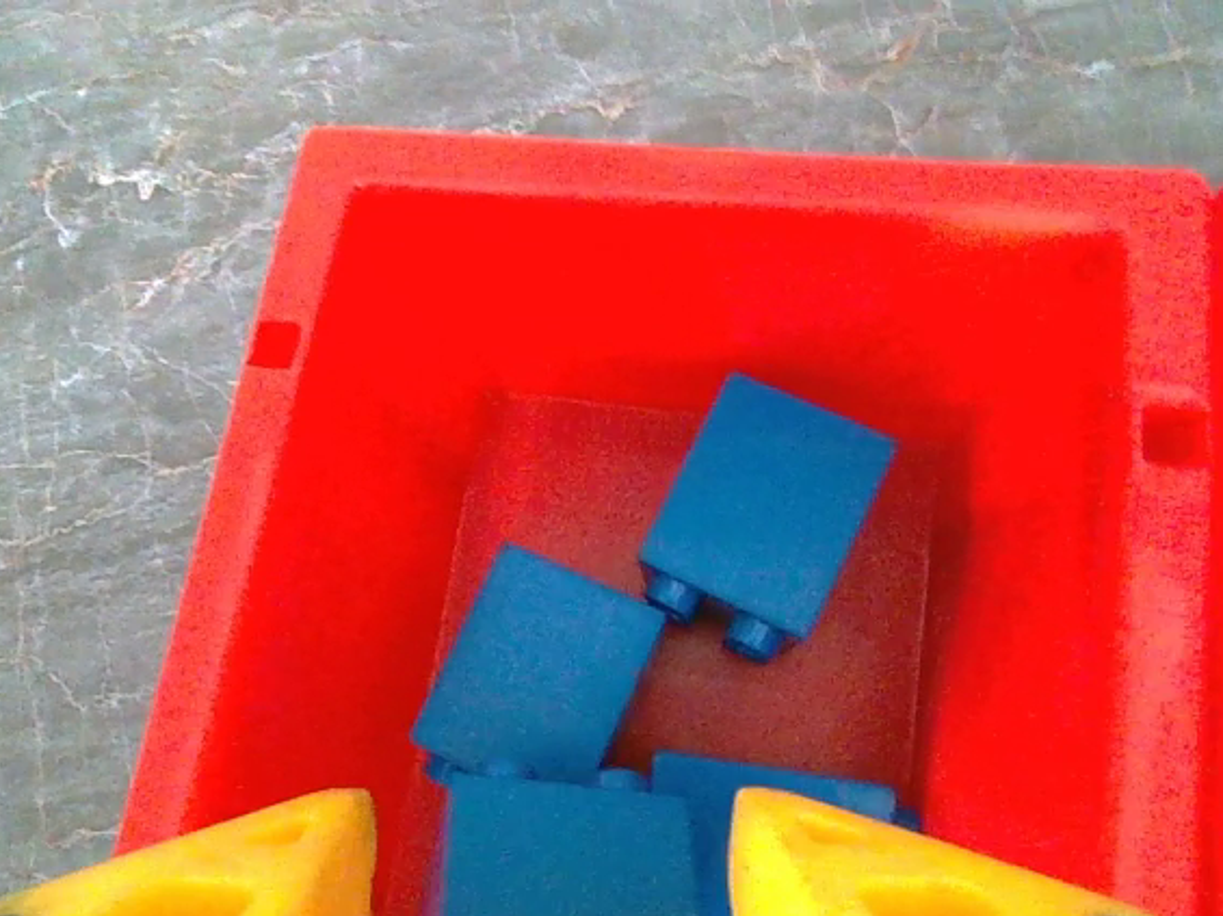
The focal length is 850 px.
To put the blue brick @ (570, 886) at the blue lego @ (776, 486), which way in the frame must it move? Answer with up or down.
up

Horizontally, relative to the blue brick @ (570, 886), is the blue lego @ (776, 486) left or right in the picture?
right

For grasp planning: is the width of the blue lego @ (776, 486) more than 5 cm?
No.

